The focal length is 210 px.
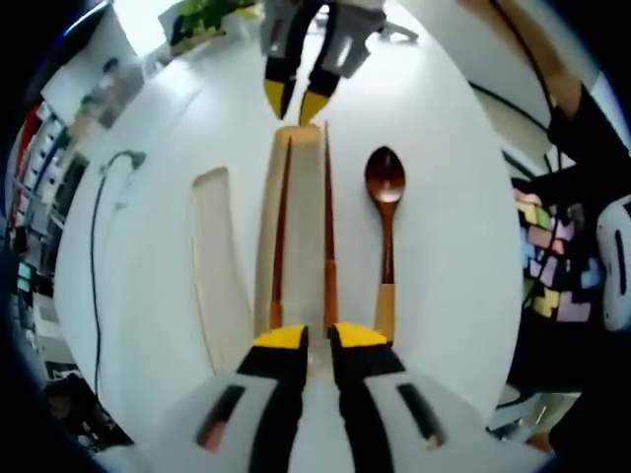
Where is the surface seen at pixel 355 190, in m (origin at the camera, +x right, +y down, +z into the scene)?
(0.032, -0.040, 0.189)

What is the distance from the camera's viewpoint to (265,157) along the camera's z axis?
0.214 meters

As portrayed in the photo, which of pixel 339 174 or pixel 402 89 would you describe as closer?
pixel 339 174

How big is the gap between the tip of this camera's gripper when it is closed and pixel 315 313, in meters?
0.034

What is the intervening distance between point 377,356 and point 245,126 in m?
0.284

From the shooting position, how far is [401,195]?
17.4 centimetres

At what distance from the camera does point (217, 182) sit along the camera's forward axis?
20.9 centimetres

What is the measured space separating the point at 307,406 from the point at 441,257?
0.175 m

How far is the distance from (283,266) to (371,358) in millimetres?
113

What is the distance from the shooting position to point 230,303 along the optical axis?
164 mm

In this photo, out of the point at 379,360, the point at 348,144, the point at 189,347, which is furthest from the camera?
the point at 348,144

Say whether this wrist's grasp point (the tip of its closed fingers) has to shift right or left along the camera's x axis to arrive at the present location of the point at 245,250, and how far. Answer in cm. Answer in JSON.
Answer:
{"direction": "left", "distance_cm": 6.6}

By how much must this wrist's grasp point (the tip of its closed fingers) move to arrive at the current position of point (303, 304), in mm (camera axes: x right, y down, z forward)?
(-12, 7, 34)

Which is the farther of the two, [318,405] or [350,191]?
[350,191]

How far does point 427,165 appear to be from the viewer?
19.3 cm

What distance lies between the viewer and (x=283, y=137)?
207mm

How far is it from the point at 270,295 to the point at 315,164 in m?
0.133

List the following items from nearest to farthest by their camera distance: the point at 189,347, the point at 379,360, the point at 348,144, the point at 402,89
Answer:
the point at 379,360 → the point at 189,347 → the point at 348,144 → the point at 402,89

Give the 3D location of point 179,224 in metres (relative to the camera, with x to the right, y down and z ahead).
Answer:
(-0.163, -0.011, 0.197)

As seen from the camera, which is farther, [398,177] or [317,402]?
[398,177]

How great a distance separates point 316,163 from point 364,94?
0.148 metres

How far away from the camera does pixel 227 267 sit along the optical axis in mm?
175

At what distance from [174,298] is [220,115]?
267 mm

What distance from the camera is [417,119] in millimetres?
218

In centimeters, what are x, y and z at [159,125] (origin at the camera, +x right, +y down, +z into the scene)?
(-34.4, -22.9, 29.0)

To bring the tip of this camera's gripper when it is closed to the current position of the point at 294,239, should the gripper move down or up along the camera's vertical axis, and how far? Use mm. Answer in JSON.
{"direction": "up", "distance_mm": 45}

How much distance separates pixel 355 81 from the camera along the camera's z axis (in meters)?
0.256
